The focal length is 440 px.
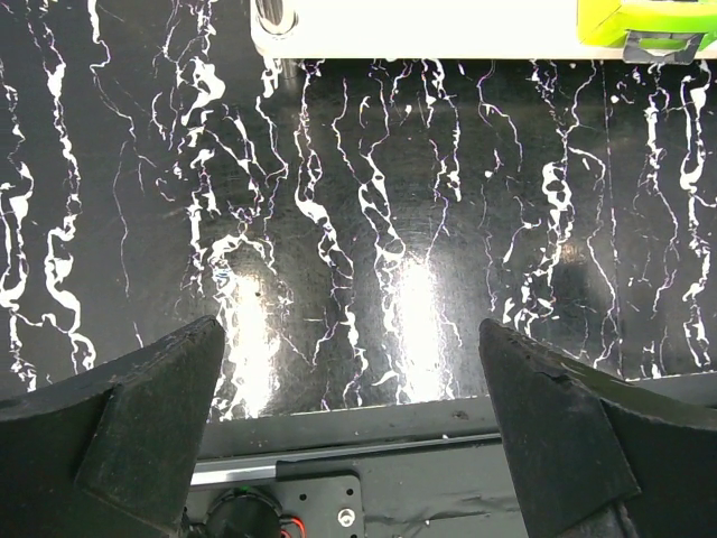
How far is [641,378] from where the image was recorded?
39.5 centimetres

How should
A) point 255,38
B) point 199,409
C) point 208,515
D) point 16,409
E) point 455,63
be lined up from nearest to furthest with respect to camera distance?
1. point 16,409
2. point 199,409
3. point 255,38
4. point 208,515
5. point 455,63

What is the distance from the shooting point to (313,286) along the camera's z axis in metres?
0.38

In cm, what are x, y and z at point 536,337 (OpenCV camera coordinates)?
(15.7, 5.8, 38.8)

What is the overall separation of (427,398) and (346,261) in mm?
139

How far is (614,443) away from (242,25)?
0.41 m

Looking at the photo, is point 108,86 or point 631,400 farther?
point 108,86

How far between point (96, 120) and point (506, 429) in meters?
0.40

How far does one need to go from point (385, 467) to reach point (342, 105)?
317 millimetres

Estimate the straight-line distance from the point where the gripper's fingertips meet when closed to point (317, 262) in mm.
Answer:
232

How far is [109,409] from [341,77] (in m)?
0.36

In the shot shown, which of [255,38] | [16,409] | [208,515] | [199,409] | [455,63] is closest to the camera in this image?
[16,409]

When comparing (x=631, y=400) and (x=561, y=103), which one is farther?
(x=561, y=103)

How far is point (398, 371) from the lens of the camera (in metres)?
0.38

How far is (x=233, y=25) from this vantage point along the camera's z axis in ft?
1.22

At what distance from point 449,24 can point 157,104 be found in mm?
246

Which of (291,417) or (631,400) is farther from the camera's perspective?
(291,417)

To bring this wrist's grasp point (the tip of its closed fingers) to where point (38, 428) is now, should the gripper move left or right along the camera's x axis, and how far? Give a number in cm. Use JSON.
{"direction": "left", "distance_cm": 4.4}

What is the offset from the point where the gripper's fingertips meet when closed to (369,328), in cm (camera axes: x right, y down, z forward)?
(1.0, 2.9, 23.0)

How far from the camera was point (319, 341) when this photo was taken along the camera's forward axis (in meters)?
0.38

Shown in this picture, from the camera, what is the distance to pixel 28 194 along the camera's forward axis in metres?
0.36

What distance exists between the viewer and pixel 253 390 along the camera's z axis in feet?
1.23

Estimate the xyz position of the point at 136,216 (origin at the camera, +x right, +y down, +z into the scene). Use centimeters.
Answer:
(-19.0, -4.8, 36.7)

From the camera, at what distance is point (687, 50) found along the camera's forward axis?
0.998 feet

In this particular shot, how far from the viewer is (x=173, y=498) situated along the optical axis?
0.11 m

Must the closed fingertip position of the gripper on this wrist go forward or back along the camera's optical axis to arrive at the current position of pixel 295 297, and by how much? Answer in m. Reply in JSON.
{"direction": "forward", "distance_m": 0.227}

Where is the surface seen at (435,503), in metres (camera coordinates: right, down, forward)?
(0.066, 0.202, 0.381)
